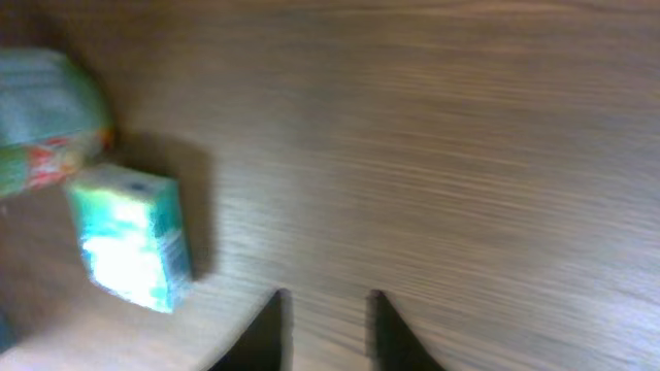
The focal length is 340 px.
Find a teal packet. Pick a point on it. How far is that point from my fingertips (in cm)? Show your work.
Where the fingertips would meet: at (326, 307), depth ≈ 9.5 cm
Teal packet: at (122, 199), depth ≈ 15.5 cm
Forward = object depth − fingertip depth = 15.5 − 9.5 = 6.0 cm
Right of the fingertips ≈ -9.5 cm
Down from the fingertips ≈ -2.8 cm
Distance = √(forward² + right² + down²) = √(6.0² + (-9.5)² + (-2.8)²) = 11.6 cm
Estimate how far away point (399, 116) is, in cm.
12.1
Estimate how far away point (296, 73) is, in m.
0.130
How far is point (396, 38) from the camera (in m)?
0.112
